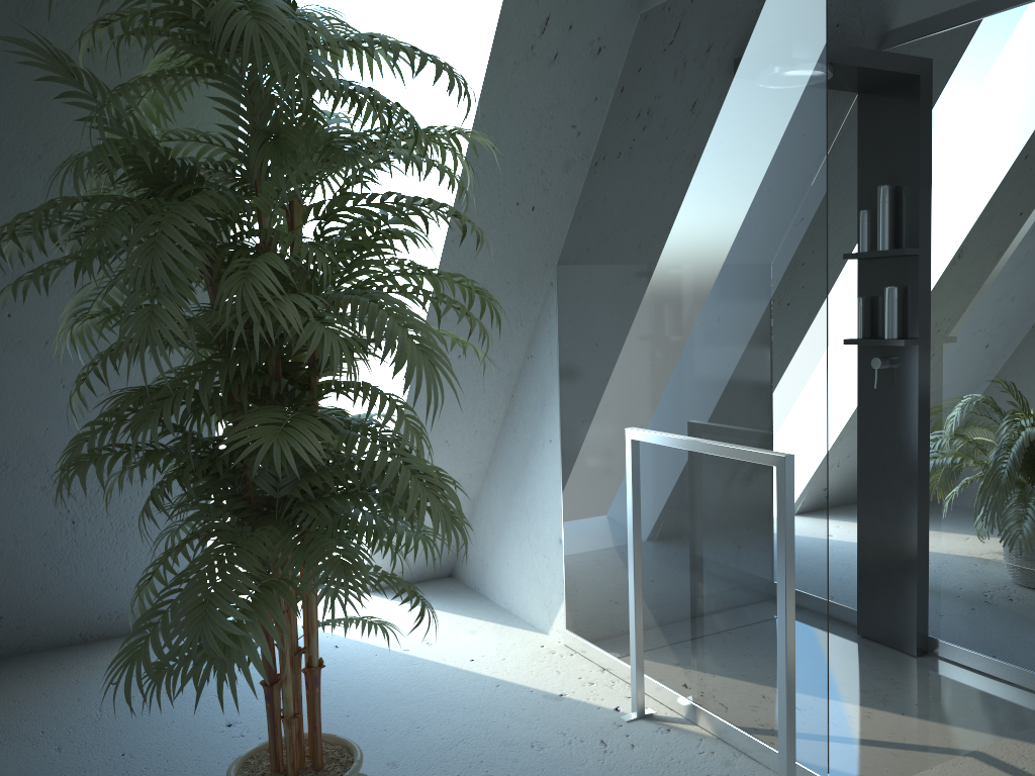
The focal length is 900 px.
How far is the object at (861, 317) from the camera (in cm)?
309.7
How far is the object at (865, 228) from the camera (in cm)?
305.5
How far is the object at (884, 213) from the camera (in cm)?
298.3
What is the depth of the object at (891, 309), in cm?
298.9
